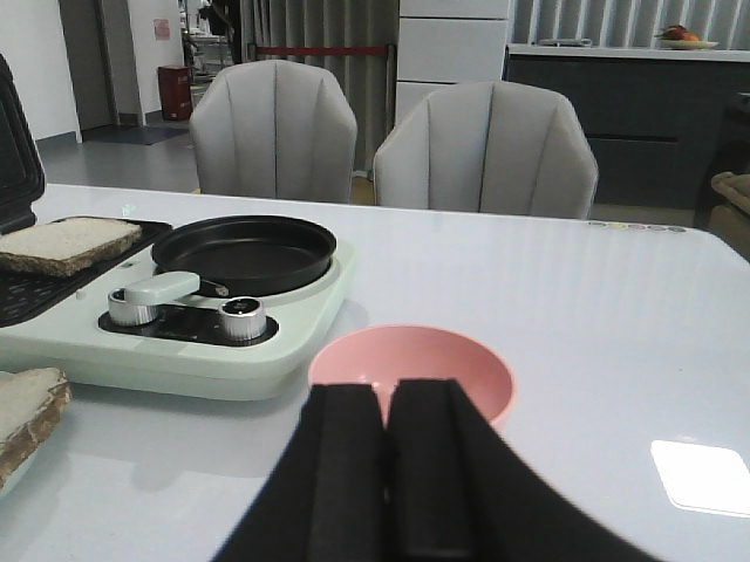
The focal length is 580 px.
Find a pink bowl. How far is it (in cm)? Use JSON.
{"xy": [379, 356], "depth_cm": 42.3}
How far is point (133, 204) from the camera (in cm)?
90.5
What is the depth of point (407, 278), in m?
0.665
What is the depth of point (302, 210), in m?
0.896
